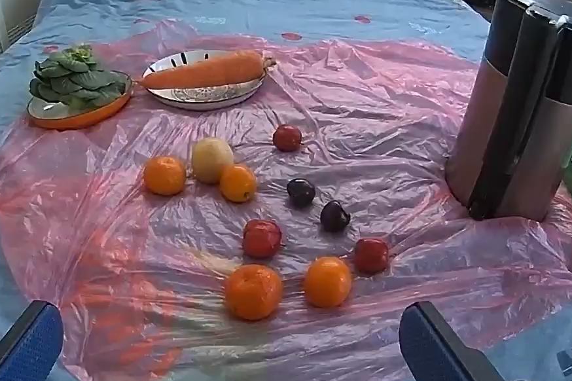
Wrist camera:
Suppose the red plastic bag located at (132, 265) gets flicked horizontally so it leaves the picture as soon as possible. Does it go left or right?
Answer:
Left
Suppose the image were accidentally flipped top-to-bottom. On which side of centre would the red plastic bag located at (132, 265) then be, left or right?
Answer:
Left
